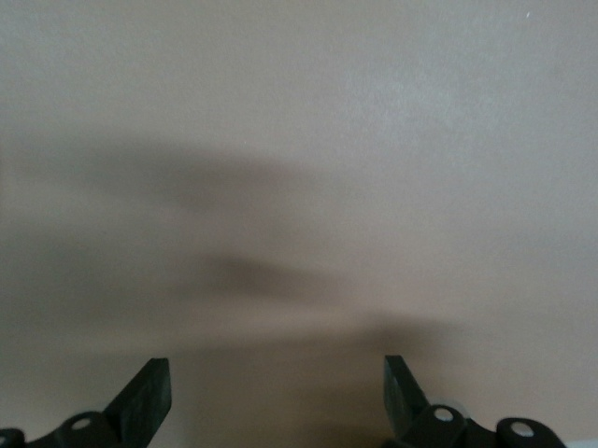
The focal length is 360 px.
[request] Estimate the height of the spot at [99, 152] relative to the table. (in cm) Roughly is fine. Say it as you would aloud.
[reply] zero centimetres
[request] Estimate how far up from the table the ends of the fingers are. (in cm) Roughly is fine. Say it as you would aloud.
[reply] twelve centimetres
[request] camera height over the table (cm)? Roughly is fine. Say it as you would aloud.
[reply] twenty-six centimetres
